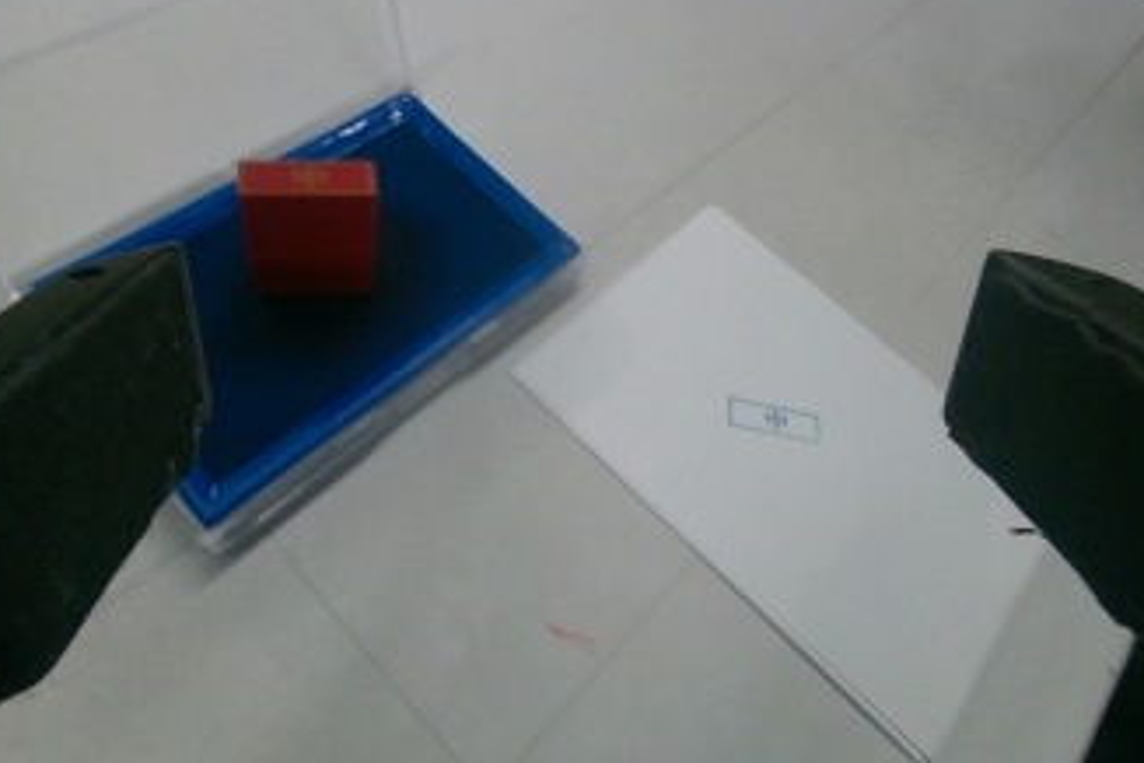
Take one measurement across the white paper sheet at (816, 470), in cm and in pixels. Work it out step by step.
Physical size ≈ 15.1 cm
Edge pixels: (619, 281), (993, 640)
Apparent size = √((993 - 619)² + (640 - 281)²) = 518 px
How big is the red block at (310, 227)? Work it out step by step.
Physical size ≈ 3.2 cm
Edge pixels: (243, 227), (376, 227)
Apparent size = 376 - 243 = 133 px
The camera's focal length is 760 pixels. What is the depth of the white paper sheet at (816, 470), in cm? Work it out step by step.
Distance = focal length × physical size / apparent size = 760 × 15.1 / 518 = 22.2 cm
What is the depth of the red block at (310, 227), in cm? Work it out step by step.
Distance = focal length × physical size / apparent size = 760 × 3.2 / 133 = 18.3 cm
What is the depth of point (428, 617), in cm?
18.9
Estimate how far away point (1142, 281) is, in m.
0.307
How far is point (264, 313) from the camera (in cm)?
20.7
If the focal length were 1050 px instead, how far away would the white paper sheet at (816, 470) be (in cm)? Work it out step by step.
Distance = focal length × physical size / apparent size = 1050 × 15.1 / 518 = 30.6 cm
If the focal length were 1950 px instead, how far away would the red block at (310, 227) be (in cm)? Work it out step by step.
Distance = focal length × physical size / apparent size = 1950 × 3.2 / 133 = 46.9 cm
